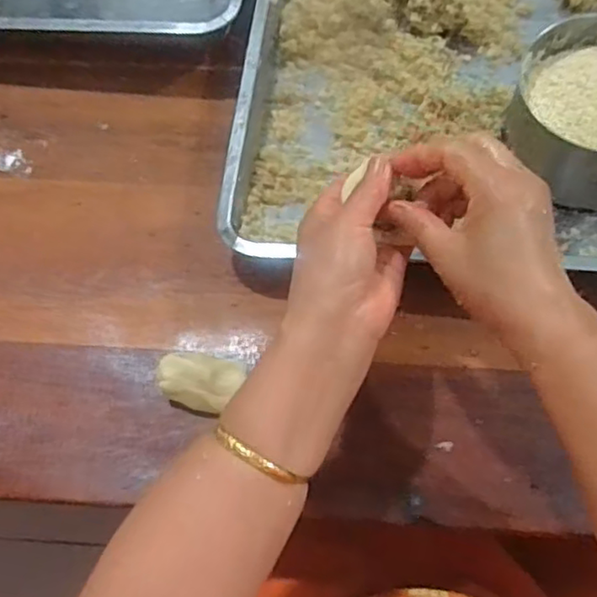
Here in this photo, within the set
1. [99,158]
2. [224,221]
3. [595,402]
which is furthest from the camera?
[99,158]

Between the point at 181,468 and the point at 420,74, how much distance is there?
17.20 inches

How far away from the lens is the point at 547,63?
55.1 cm

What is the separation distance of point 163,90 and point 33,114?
125mm

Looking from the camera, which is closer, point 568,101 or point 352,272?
point 352,272

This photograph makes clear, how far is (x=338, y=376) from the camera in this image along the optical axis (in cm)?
35.6

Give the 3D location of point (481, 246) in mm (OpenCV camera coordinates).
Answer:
(103, -29, 357)

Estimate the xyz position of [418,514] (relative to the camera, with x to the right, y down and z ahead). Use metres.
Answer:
(0.086, 0.155, 0.450)

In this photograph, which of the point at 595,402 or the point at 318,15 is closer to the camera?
the point at 595,402

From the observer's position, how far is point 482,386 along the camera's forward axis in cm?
49.0

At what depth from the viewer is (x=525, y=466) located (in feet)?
1.52

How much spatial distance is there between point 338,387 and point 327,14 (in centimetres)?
42.5

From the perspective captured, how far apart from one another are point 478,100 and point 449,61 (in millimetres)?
61

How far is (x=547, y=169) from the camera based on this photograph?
1.724ft

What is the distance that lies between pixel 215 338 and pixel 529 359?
26.4cm

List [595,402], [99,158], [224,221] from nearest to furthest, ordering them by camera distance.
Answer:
[595,402]
[224,221]
[99,158]

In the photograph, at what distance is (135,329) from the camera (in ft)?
1.68

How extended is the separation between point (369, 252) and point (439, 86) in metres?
0.30

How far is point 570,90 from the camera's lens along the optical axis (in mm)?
534

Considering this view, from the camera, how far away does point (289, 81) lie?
62.3 cm

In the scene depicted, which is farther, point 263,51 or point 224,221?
point 263,51

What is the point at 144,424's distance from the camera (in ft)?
1.55

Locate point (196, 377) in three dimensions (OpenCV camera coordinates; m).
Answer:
(-0.077, 0.061, 0.482)
